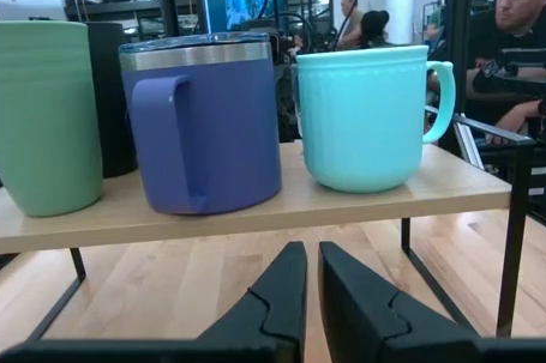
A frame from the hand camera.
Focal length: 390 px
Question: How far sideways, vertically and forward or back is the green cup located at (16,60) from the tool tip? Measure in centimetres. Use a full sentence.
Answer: To land the fingertips on the green cup, translate the gripper 16.4 cm left, 5.2 cm up and 14.2 cm forward.

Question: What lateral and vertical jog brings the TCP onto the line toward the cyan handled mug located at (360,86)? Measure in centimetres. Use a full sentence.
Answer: To face the cyan handled mug located at (360,86) head-on, the hand should translate 3.9 cm right and 3.7 cm up.

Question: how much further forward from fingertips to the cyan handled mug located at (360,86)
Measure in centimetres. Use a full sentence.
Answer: Counting only the direction the gripper points, the cyan handled mug located at (360,86) is ahead of the jaw tips by 14.0 cm.

